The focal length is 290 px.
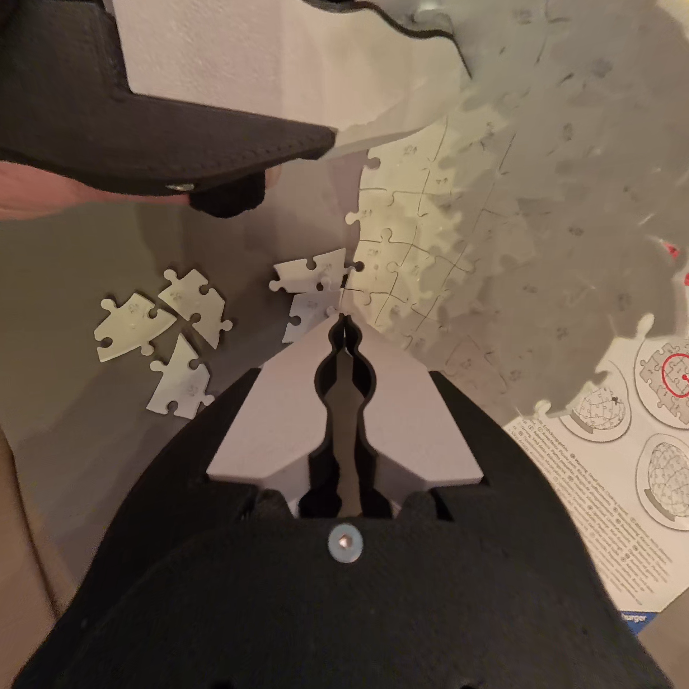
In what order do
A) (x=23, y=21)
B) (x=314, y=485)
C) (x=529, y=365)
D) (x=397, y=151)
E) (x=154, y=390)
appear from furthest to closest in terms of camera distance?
(x=154, y=390), (x=397, y=151), (x=529, y=365), (x=314, y=485), (x=23, y=21)

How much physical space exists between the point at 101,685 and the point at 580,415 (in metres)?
0.209

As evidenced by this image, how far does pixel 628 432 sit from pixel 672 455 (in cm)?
3.0

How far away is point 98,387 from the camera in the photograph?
0.146 meters

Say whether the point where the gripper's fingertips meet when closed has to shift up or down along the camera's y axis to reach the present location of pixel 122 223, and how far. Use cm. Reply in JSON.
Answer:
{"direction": "up", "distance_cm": 5.0}

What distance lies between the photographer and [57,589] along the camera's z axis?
5.38 inches

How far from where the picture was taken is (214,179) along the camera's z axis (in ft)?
0.208

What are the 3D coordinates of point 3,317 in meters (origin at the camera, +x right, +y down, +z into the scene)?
(-0.171, -0.013, 0.145)

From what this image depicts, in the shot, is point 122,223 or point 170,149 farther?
point 122,223

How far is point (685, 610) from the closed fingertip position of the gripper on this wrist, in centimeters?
25.2

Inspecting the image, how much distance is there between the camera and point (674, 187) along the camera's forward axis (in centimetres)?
6.3

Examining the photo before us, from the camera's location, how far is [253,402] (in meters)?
0.083

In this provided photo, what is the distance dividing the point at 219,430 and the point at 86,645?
0.040 m

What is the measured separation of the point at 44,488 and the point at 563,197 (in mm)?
243

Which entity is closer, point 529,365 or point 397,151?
point 529,365

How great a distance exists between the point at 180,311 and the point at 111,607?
131 mm

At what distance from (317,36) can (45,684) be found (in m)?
0.117

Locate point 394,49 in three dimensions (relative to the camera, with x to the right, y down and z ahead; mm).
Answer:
(12, -69, 68)

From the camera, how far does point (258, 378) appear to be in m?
0.091

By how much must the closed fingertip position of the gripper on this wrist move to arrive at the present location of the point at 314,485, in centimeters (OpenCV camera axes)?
(-0.8, 5.1, -7.8)

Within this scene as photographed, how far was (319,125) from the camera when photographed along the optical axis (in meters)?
0.066

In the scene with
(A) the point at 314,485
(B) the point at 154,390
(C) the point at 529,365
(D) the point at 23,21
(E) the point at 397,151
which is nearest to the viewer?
(D) the point at 23,21

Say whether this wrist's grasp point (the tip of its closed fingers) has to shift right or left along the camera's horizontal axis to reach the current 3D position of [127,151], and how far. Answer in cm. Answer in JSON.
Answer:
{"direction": "left", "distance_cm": 4.0}

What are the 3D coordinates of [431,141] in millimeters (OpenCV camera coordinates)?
(33, -77, 110)

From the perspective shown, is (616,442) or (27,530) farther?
(616,442)

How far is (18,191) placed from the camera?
0.234 ft

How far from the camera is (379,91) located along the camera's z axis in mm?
69
